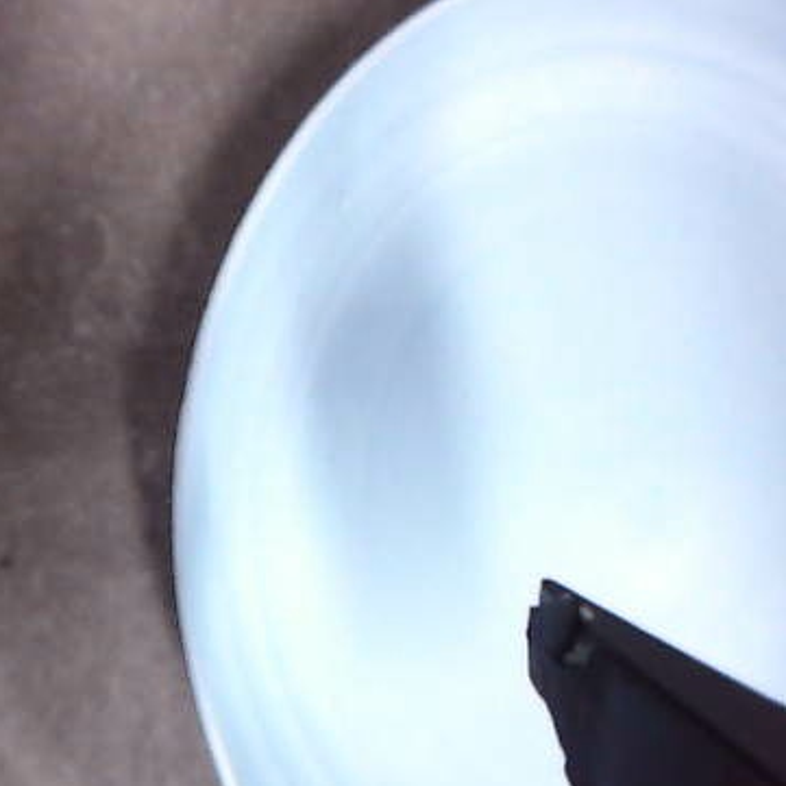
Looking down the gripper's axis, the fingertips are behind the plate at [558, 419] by 6 cm.
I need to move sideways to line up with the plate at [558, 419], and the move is 6 cm right.
